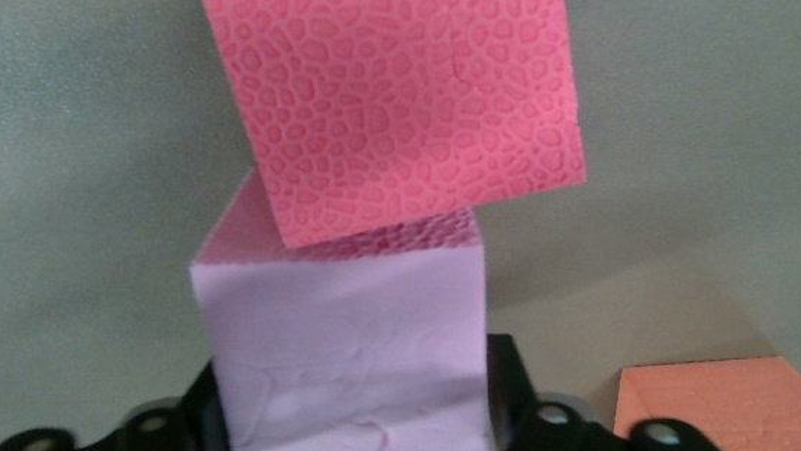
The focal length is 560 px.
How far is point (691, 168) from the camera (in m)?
0.175
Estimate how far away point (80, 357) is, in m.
0.187
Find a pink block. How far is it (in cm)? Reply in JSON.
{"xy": [388, 19], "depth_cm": 9.1}
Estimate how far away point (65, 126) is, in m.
0.161
